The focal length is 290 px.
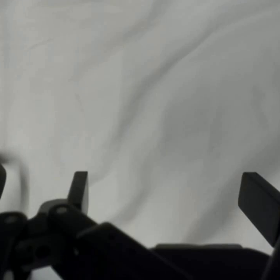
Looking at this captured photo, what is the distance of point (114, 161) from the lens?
29.1 centimetres

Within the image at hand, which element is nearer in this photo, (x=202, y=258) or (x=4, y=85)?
(x=202, y=258)

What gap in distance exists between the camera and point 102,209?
30.1 cm

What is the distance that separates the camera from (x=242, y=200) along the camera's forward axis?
16.5 centimetres

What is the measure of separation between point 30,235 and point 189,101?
20.7 cm

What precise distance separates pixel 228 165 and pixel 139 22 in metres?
0.161

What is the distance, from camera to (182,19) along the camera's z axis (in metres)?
0.266

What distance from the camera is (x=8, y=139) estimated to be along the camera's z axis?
0.293 meters

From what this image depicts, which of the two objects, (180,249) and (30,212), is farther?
(30,212)

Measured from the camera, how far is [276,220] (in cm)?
13.3

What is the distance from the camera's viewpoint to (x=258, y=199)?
14.7 cm

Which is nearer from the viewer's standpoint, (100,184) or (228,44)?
(228,44)

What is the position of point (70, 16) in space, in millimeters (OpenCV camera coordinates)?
(-68, -120, 271)

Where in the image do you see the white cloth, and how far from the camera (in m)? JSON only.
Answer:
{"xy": [133, 58], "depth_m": 0.274}

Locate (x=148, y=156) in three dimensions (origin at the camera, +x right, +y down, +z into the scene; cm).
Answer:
(0.8, 1.7, 28.9)

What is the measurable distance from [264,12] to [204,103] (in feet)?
0.301

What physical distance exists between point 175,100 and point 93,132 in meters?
0.087

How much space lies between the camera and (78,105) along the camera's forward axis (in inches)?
11.18
